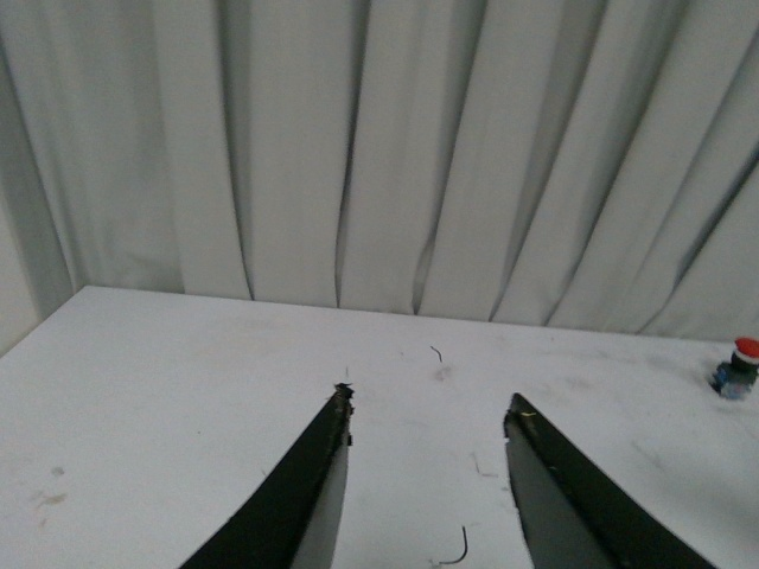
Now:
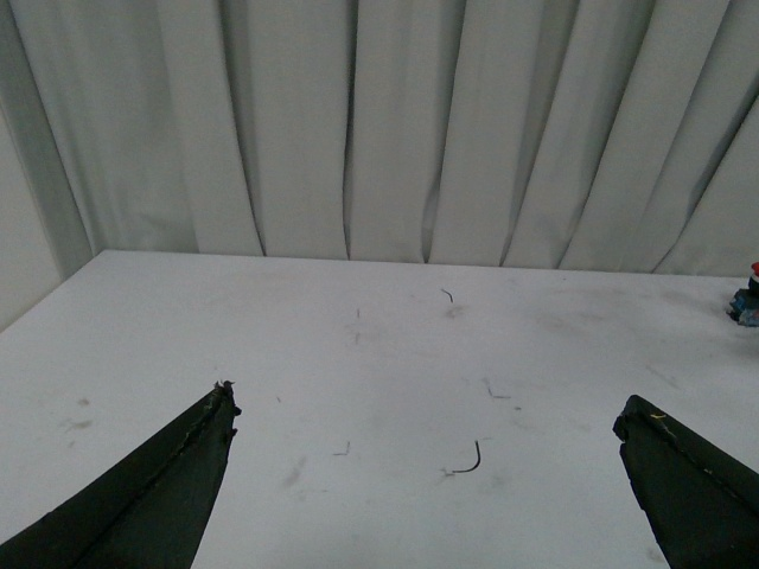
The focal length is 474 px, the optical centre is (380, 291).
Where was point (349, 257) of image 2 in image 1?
[338, 306]
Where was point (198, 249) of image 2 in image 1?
[184, 290]
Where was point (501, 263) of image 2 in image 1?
[490, 318]
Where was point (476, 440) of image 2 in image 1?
[463, 526]
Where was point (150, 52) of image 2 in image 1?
[145, 97]
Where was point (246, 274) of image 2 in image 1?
[232, 320]
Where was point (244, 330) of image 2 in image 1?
[230, 387]
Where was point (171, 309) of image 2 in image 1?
[154, 360]
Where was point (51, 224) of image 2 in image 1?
[31, 263]
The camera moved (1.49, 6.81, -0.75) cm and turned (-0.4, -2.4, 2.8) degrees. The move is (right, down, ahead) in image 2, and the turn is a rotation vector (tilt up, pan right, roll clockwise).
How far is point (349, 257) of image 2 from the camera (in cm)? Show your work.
In image 1: (338, 306)
Lens distortion: small
Without the rotation = (338, 306) rotated by (0.4, 2.4, -2.8) degrees = (359, 304)
Parallax in y = 304 − 257 = 47 px
Pixels from centre = 304 − 291 = 13 px
Depth = (focal length × move down − pixels from centre × move ahead) / parallax = (474 × 6.81 − 13 × (-0.75)) / 47 = (3227.94 − (-9.75)) / 47 = 3237.69 / 47 = 68.9 cm
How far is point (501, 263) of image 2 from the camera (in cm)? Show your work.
In image 1: (490, 318)
Lens distortion: small
Without the rotation = (490, 318) rotated by (0.4, 2.4, -2.8) degrees = (512, 309)
Parallax in y = 309 − 263 = 46 px
Pixels from centre = 309 − 291 = 18 px
Depth = (focal length × move down − pixels from centre × move ahead) / parallax = (474 × 6.81 − 18 × (-0.75)) / 46 = (3227.94 − (-13.5)) / 46 = 3241.44 / 46 = 70.5 cm
